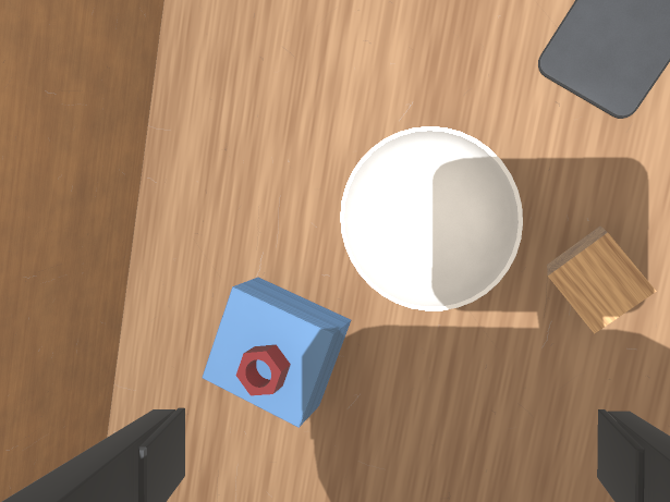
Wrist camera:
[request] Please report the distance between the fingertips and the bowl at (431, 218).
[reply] 31.1 cm
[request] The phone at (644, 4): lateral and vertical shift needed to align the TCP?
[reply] Right by 17.2 cm, up by 18.8 cm
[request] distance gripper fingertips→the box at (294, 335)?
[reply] 30.8 cm
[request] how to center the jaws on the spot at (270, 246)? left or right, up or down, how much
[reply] Left by 10.1 cm, up by 1.5 cm
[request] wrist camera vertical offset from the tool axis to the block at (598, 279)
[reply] Up by 0.4 cm
